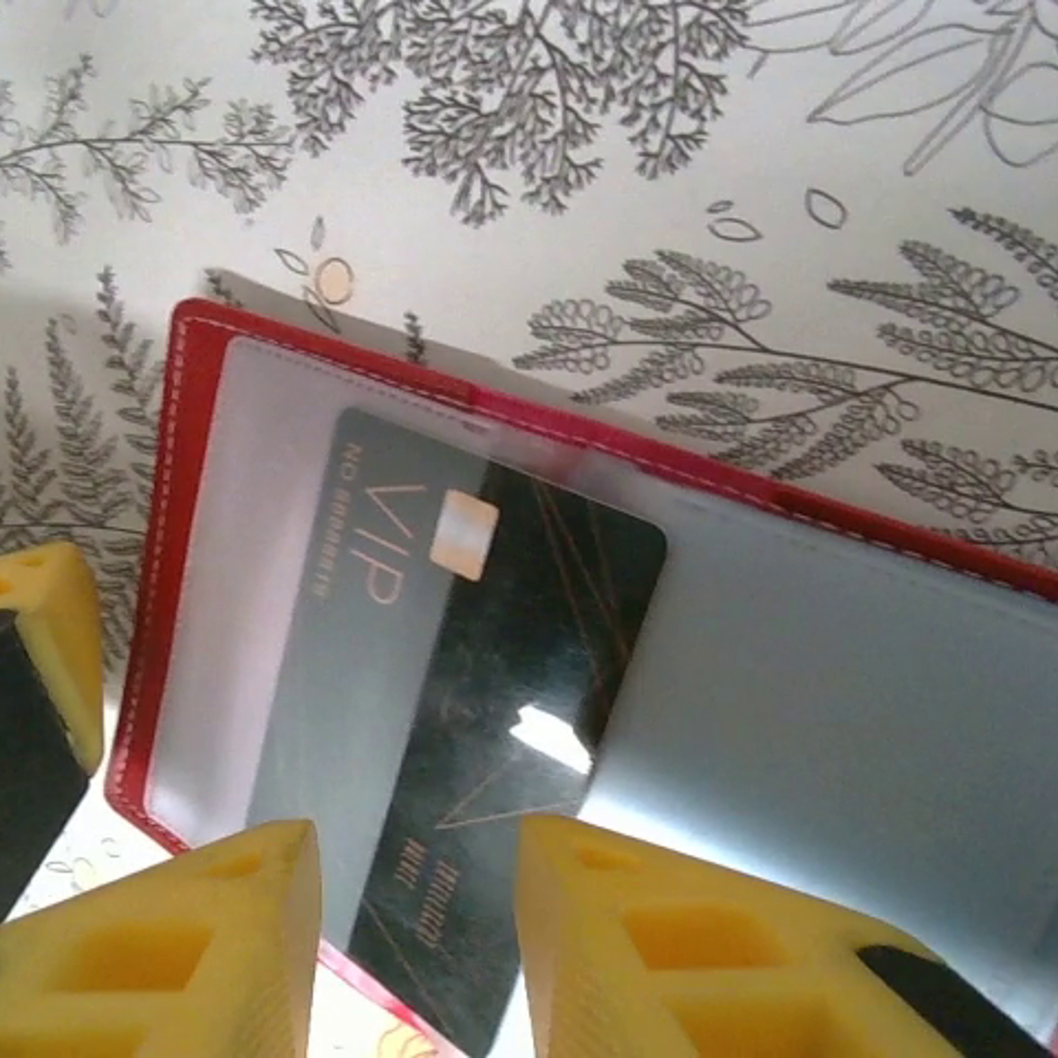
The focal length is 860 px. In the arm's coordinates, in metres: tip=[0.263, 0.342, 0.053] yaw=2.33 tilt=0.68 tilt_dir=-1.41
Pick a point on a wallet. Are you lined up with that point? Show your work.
Wallet: at (448, 605)
Spot straight below the gripper: (530, 777)
Error right in the image ≈ -0.011 m
Error up in the image ≈ 0.023 m
Image right, in the arm's axes = (cos(yaw), sin(yaw)) = (cos(2.33), sin(2.33)) = (-0.688, 0.725)
Image up, in the arm's axes = (-sin(yaw), cos(yaw)) = (-0.725, -0.688)
Move = error right * image right + error up * image up = -0.011 * (-0.688, 0.725) + 0.023 * (-0.725, -0.688) = (-0.009, -0.024) m
New position = tip + move = (0.263, 0.342) + (-0.009, -0.024) = (0.254, 0.318) m
Length of the move = sqrt((-0.009)^2 + (-0.024)^2) = 0.026 m
Lined up (within 0.02 m)? 0.026 >= 0.02, so no
